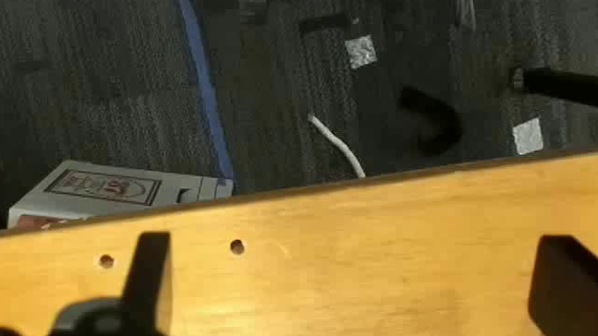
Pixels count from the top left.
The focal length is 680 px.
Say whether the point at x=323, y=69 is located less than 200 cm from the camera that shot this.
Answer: Yes
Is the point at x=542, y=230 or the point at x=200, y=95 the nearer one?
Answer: point at x=542, y=230
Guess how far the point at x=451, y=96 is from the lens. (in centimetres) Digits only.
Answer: 129
